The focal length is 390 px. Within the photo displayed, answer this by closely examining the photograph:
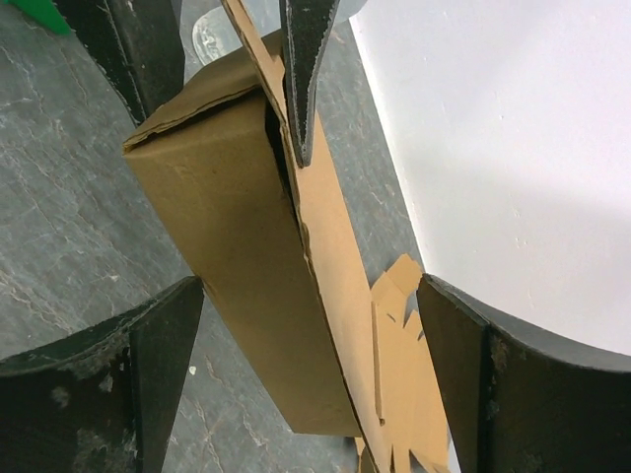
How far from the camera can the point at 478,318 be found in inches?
3.90

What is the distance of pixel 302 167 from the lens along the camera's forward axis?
0.146 meters

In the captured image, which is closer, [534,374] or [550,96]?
[534,374]

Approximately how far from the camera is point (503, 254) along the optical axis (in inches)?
28.74

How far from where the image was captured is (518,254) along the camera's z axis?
0.717m

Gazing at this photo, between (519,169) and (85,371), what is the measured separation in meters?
0.732

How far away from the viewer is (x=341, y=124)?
0.597 meters

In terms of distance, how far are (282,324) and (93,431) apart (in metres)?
0.075

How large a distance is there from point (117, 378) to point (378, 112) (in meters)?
0.713

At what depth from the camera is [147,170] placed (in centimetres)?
11.2

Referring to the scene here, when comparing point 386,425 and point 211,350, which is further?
point 386,425

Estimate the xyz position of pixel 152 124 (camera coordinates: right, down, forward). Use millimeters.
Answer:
(-46, -32, 110)

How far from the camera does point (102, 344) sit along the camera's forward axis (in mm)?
84

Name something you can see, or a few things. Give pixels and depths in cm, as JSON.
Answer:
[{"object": "box", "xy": [246, 266], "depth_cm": 13.0}]

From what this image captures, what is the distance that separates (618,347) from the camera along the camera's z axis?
683 mm

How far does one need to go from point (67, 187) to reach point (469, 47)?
2.103 ft

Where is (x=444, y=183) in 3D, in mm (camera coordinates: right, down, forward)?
(250, -102, 739)

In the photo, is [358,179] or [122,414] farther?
[358,179]
